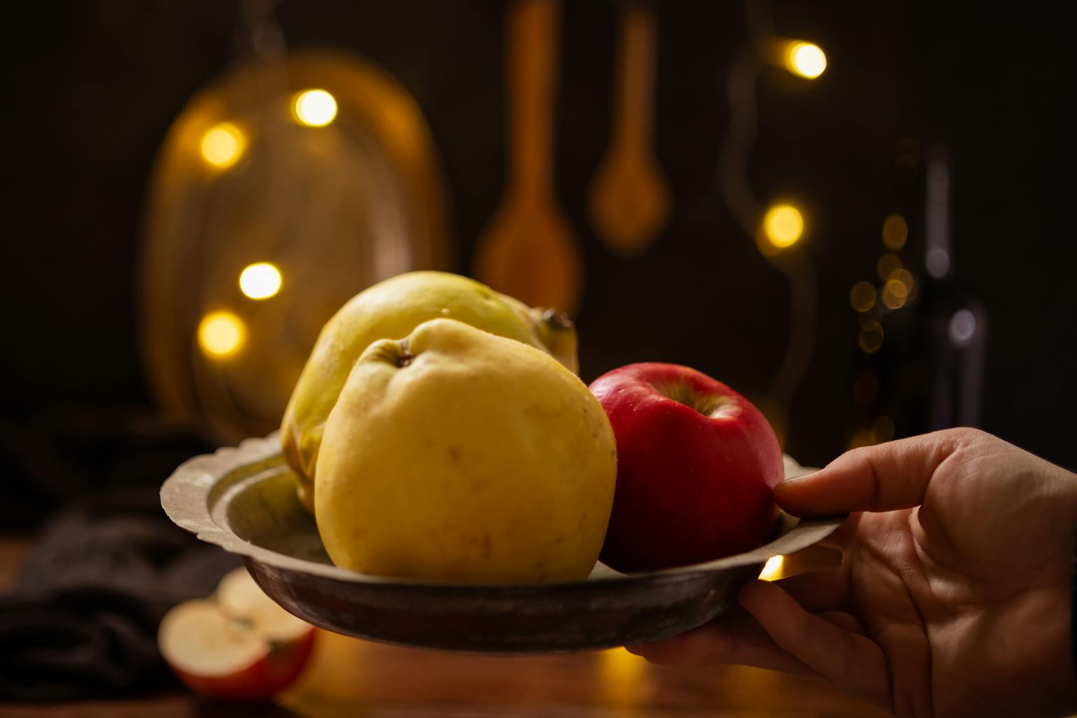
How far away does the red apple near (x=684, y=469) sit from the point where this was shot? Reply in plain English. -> It's roughly 551 mm from the lens.
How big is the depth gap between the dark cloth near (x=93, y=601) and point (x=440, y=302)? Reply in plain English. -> Estimated 315 mm.
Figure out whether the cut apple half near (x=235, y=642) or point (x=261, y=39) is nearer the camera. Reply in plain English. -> Pretty sure it's the cut apple half near (x=235, y=642).
